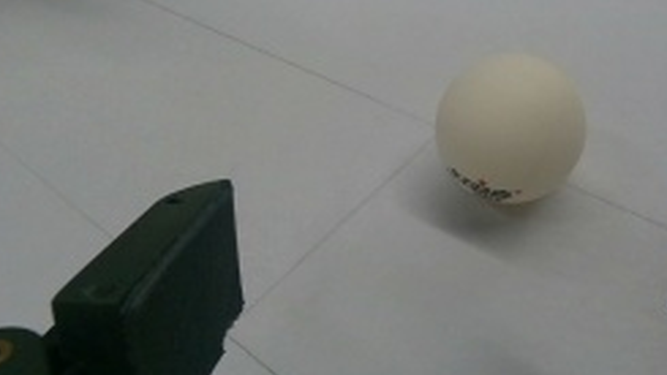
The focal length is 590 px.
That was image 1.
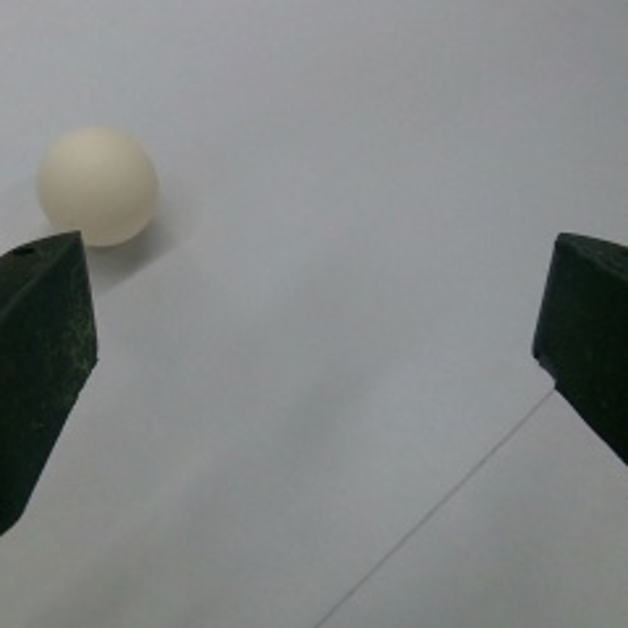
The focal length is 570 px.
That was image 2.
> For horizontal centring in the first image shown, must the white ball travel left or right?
Left
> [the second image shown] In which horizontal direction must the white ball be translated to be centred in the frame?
Right
